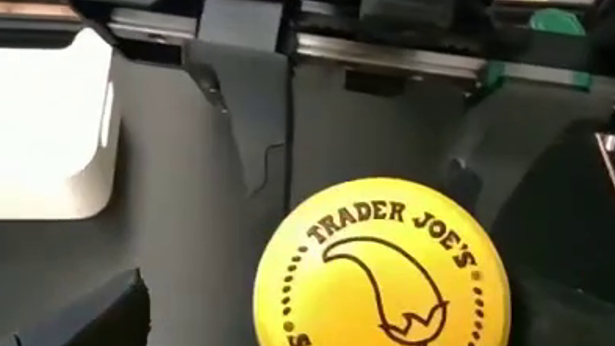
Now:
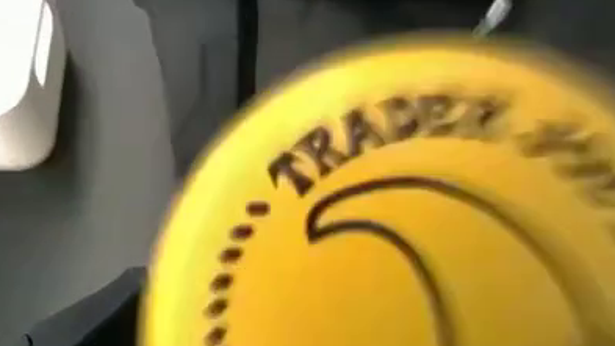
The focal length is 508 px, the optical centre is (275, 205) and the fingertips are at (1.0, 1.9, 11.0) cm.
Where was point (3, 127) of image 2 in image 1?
[75, 184]
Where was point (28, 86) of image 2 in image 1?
[96, 151]
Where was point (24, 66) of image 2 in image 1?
[93, 135]
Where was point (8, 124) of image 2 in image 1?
[79, 181]
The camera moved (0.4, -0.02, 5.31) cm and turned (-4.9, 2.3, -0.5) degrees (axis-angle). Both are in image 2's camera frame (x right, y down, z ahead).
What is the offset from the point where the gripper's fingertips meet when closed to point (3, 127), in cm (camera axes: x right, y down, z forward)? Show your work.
Same point in image 1: (75, 184)
Lens distortion: small
Corrected for the turn = (75, 184) rotated by (4.9, -2.3, 0.5) degrees = (50, 138)
Disparity in x = 50 - 3 = 47 px
Pixels from centre = 50 - 275 = -225 px
Depth = (focal length * move right - pixels from centre * move ahead) / disparity = (508 * 0.4 - (-225) * 5.31) / 47 = (203.2 - (-1194.75)) / 47 = 1397.95 / 47 = 29.7 cm
Right of the camera: about -16.1 cm
Down from the camera: about -4.6 cm
From the fingertips = (right, down, depth) - fingertips = (-16.1, -4.6, 29.7) - (1.0, 1.9, 11.0) = (-17.1, -6.5, 18.7) cm
If I closed now, would that point be between the fingertips? no
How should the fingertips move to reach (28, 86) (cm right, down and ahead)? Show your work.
Same point in image 1: (96, 151)
Lens distortion: small
Corrected for the turn = (96, 151) rotated by (4.9, -2.3, 0.5) degrees = (71, 104)
Disparity in x = 71 - 28 = 43 px
Pixels from centre = 71 - 275 = -204 px
Depth = (focal length * move right - pixels from centre * move ahead) / disparity = (508 * 0.4 - (-204) * 5.31) / 43 = (203.2 - (-1083.24)) / 43 = 1286.44 / 43 = 29.9 cm
Right of the camera = (x - centre x) * depth / focal length = (28 - 275) * 29.9 / 508 = -14.5 cm
Down from the camera = (y - centre y) * depth / focal length = (86 - 205) * 29.9 / 508 = -7.0 cm
From the fingertips = (right, down, depth) - fingertips = (-14.5, -7.0, 29.9) - (1.0, 1.9, 11.0) = (-15.5, -8.9, 18.9) cm
If I closed now, would that point be between the fingertips? no
